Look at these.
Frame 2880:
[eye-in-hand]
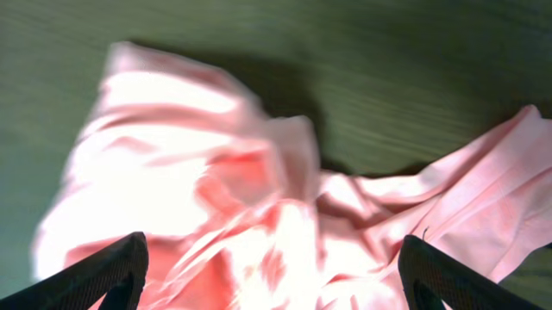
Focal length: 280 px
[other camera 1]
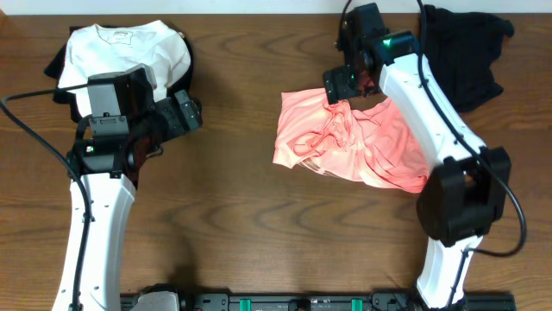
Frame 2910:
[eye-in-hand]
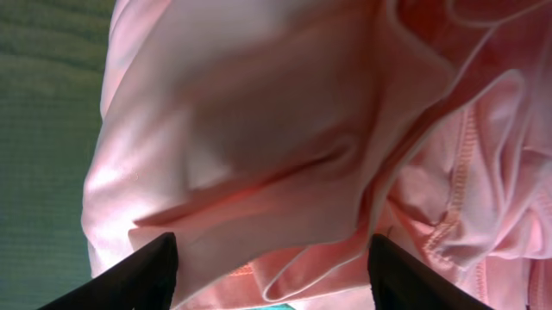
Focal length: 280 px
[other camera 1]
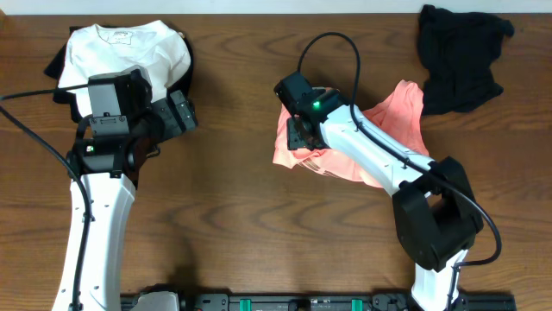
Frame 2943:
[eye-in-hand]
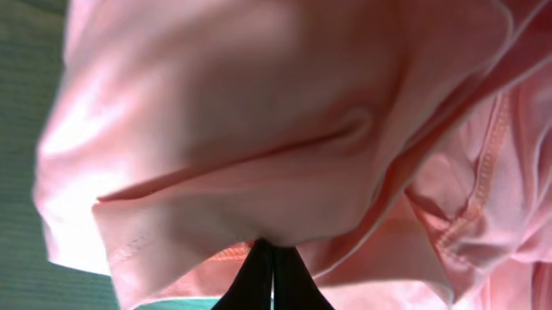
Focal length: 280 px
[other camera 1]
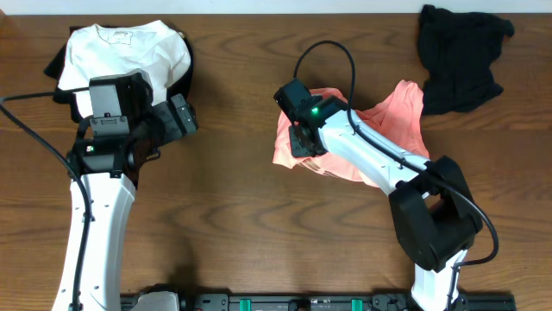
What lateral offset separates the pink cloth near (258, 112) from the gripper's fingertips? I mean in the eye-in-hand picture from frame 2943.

left 0.005 m

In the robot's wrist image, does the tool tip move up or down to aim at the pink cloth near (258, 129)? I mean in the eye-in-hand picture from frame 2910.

up

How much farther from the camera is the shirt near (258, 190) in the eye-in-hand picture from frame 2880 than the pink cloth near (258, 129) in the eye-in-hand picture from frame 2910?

0.055 m

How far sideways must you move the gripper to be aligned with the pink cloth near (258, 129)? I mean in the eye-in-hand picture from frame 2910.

left 0.006 m

